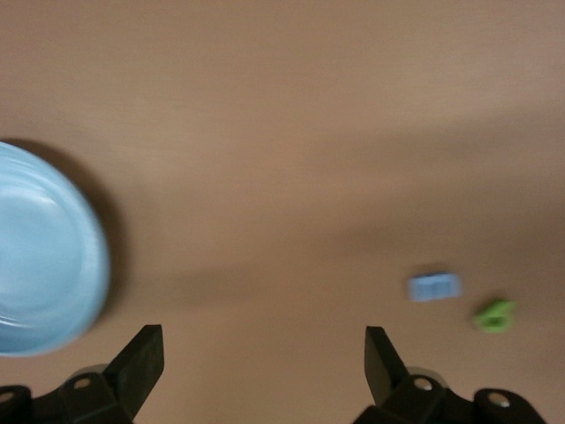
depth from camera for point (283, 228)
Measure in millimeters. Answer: Approx. 309 mm
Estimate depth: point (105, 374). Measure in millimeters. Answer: Approx. 115 mm
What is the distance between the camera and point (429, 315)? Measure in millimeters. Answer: Approx. 324 mm
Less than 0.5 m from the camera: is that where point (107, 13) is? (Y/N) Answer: Y
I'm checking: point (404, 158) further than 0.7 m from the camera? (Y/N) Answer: N
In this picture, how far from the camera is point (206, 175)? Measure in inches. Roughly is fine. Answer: Approx. 12 in
